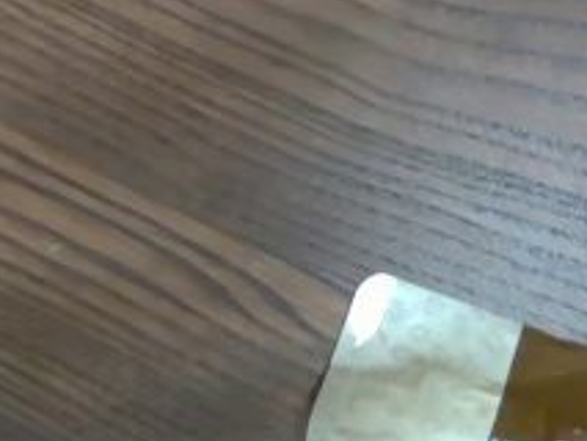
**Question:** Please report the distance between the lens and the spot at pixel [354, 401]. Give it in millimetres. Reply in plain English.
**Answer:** I'd say 236 millimetres.

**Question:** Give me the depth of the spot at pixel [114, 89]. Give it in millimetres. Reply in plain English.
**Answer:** 241 millimetres, roughly.

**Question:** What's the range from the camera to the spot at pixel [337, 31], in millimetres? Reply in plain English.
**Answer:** Its depth is about 243 millimetres.

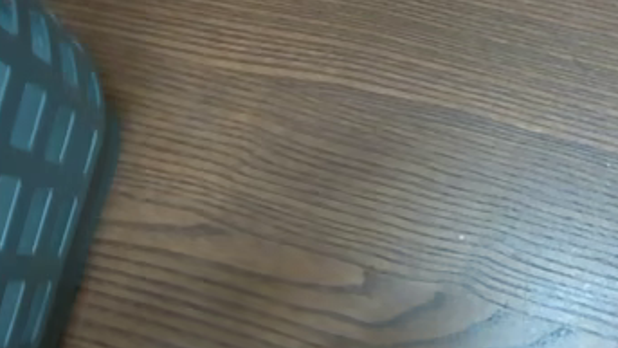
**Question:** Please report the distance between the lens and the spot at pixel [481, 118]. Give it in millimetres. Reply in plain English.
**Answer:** I'd say 291 millimetres.

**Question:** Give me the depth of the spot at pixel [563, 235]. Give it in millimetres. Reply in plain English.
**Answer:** 272 millimetres, roughly.

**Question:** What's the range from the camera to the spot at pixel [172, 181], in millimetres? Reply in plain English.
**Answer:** Its depth is about 308 millimetres.

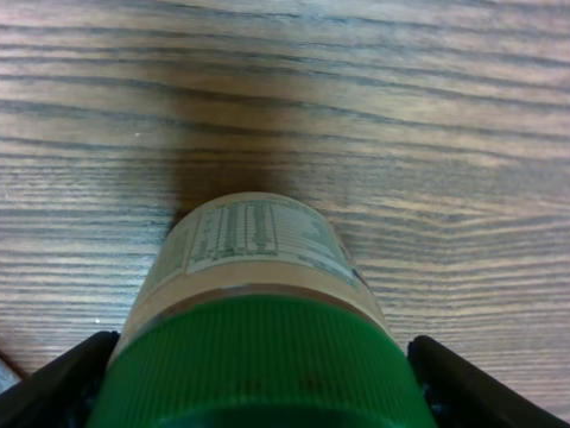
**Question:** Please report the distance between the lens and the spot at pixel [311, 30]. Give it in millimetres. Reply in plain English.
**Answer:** I'd say 110 millimetres.

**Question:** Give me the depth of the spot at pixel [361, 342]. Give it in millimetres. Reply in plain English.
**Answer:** 69 millimetres, roughly.

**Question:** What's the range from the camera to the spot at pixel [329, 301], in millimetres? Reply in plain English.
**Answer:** Its depth is about 75 millimetres.

